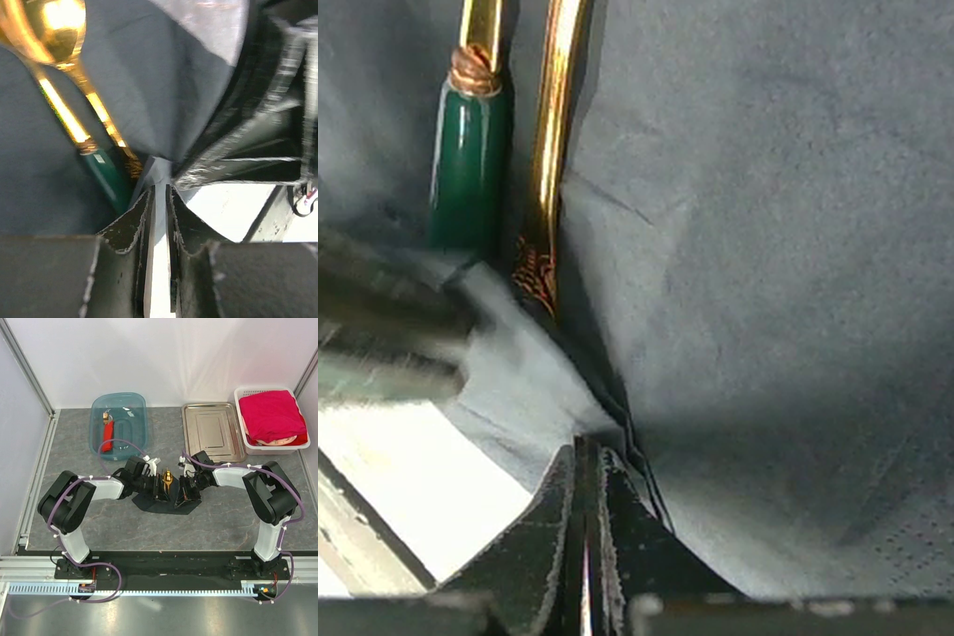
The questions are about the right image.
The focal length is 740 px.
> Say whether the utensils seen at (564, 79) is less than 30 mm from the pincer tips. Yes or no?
No
